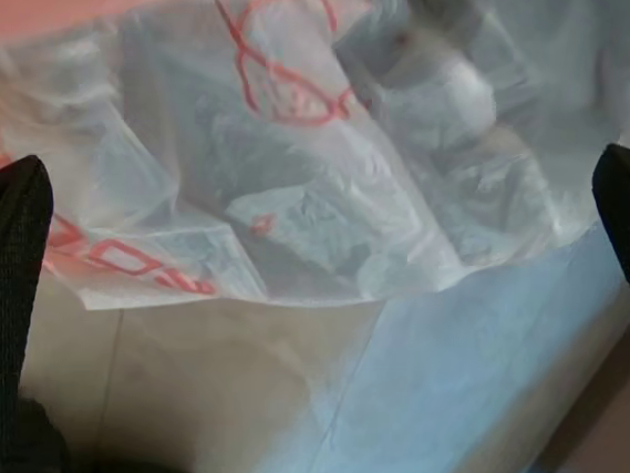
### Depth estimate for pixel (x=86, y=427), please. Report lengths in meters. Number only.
0.647

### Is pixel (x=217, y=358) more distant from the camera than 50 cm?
Yes

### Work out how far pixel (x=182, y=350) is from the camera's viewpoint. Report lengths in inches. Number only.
26.5

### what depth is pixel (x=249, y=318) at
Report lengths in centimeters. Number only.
70.8

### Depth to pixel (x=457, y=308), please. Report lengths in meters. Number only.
0.873

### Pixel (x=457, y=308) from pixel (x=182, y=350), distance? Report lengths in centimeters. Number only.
35.6

